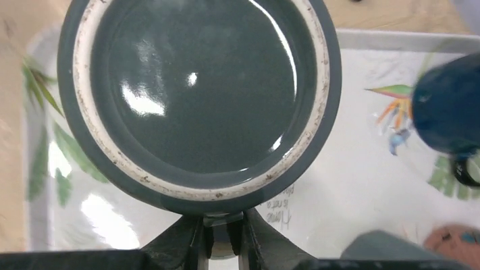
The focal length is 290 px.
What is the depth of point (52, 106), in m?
0.25
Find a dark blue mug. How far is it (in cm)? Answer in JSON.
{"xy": [462, 108], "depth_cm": 23.2}
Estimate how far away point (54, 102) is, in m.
0.25
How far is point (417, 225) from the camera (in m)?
0.28
